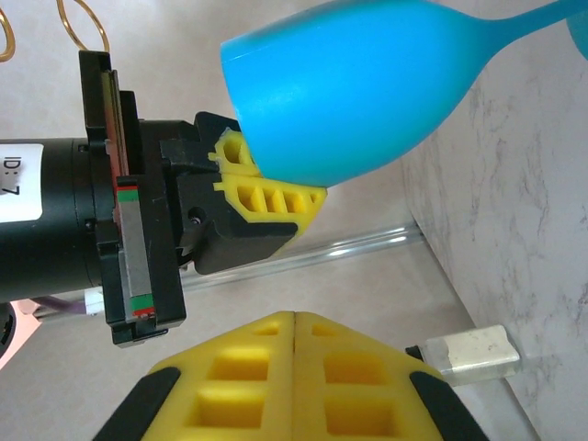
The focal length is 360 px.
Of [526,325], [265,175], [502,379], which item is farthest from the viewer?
[502,379]

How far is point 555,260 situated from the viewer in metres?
0.255

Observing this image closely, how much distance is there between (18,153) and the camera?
0.113 m

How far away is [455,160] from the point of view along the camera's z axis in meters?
0.409

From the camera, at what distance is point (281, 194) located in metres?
0.149

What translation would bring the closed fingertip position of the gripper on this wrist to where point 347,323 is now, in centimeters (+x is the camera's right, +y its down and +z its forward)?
(9.8, 15.9, 55.1)

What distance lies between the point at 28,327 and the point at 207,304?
48.2 cm

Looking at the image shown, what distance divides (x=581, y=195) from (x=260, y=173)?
0.197 m

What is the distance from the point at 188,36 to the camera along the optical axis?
589 mm

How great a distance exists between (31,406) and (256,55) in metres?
0.836

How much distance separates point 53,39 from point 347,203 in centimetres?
60.1

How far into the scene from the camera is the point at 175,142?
0.409 feet

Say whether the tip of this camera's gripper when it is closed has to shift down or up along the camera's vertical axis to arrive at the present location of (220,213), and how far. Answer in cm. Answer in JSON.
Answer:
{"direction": "up", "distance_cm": 3.2}

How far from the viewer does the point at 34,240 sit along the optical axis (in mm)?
109

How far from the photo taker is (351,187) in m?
0.748

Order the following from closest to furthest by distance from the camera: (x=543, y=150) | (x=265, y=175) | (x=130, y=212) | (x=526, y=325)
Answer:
(x=130, y=212) < (x=265, y=175) < (x=543, y=150) < (x=526, y=325)

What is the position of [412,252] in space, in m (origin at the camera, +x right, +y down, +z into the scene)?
(0.253, 0.070, 0.761)

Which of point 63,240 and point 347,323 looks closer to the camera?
point 63,240

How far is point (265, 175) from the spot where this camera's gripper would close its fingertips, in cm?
6.7

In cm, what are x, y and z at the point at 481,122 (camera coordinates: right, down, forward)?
(16.9, -8.6, 32.0)

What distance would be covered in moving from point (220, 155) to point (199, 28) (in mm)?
547

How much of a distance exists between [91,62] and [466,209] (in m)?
0.399

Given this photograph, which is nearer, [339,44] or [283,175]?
[339,44]

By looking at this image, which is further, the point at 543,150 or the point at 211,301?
the point at 211,301

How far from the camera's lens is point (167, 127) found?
0.126 metres

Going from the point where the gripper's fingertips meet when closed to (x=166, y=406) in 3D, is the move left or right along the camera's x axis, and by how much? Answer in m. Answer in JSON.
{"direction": "left", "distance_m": 0.020}

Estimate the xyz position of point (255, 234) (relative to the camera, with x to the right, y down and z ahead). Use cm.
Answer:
(-1.4, 0.6, 13.2)
